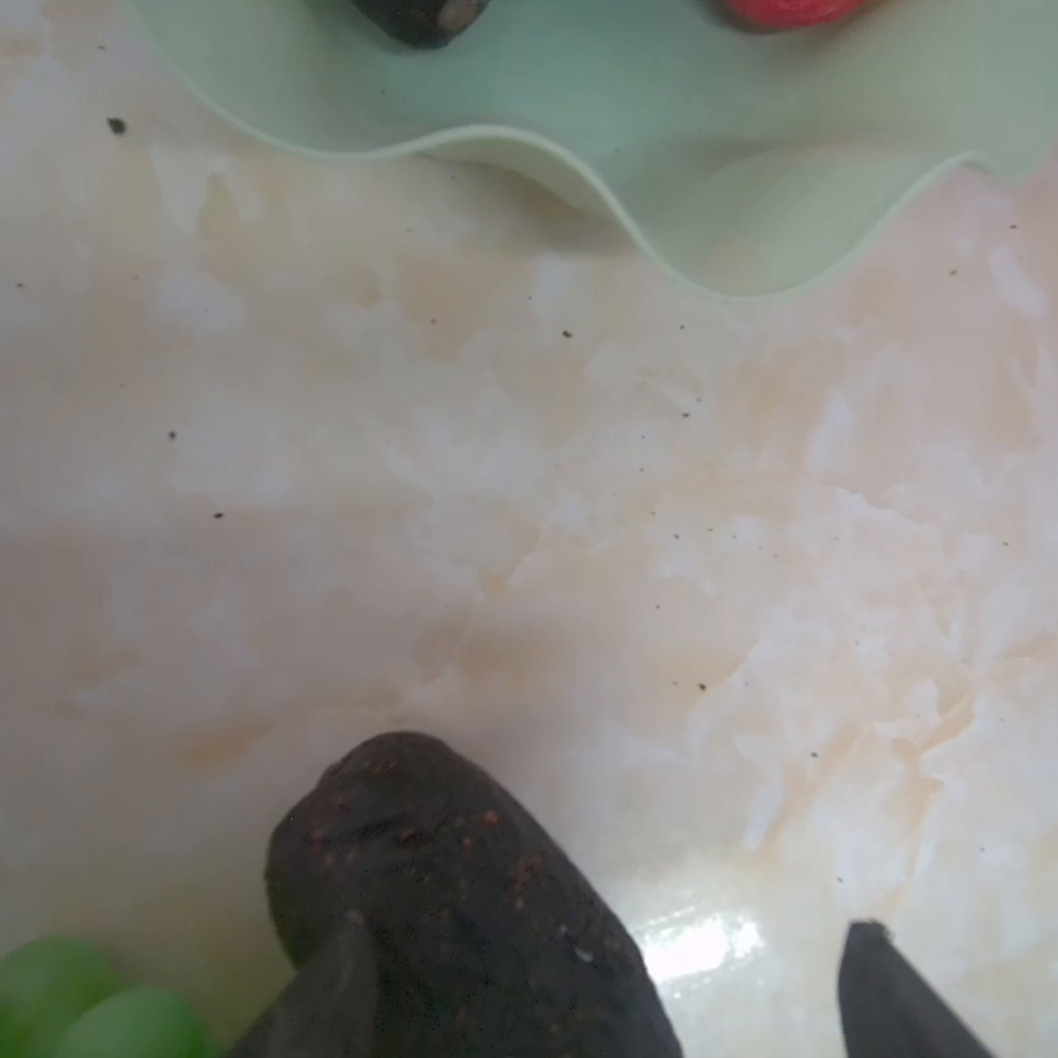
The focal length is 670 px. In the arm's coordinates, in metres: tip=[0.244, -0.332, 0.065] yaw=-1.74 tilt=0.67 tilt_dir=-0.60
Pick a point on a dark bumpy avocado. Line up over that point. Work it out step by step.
Dark bumpy avocado: at (523, 1035)
Spot straight below the gripper: (567, 925)
Gap right in the image ≈ -0.008 m
Gap up in the image ≈ -0.014 m
Image right, in the arm's axes = (cos(yaw), sin(yaw)) = (cos(-1.74), sin(-1.74)) = (-0.168, -0.986)
Image up, in the arm's axes = (-sin(yaw), cos(yaw)) = (0.986, -0.168)
Move = gap right × image right + gap up × image up = -0.008 × (-0.168, -0.986) + (-0.014) × (0.986, -0.168) = (-0.012, 0.010) m
New position = tip + move = (0.244, -0.332) + (-0.012, 0.010) = (0.232, -0.322) m
Length of the move = √((-0.012)² + 0.010²) = 0.016 m
Lined up already (within 0.02 m)? 0.016 < 0.02, so yes
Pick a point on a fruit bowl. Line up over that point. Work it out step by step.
Fruit bowl: at (657, 141)
Spot straight below the gripper: (567, 925)
Gap right in the image ≈ 0.033 m
Gap up in the image ≈ 0.164 m
Image right, in the arm's axes = (cos(yaw), sin(yaw)) = (cos(-1.74), sin(-1.74)) = (-0.168, -0.986)
Image up, in the arm's axes = (-sin(yaw), cos(yaw)) = (0.986, -0.168)
Move = gap right × image right + gap up × image up = 0.033 × (-0.168, -0.986) + 0.164 × (0.986, -0.168) = (0.156, -0.060) m
New position = tip + move = (0.244, -0.332) + (0.156, -0.060) = (0.400, -0.392) m
Length of the move = √(0.156² + (-0.060)²) = 0.167 m
Lined up already (within 0.02 m)? 0.167 ≥ 0.02, so no
